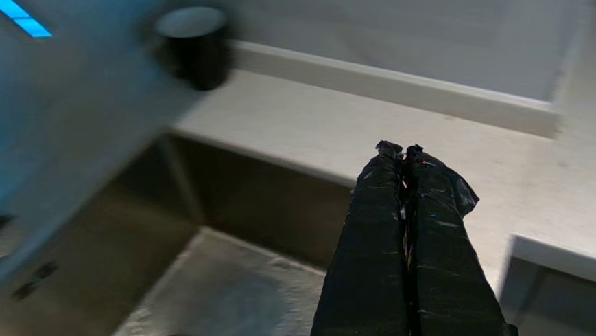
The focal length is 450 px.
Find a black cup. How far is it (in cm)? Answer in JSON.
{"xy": [192, 27], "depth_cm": 64.5}
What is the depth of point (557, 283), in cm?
54.3
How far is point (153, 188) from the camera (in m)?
0.658
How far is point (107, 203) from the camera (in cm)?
59.1
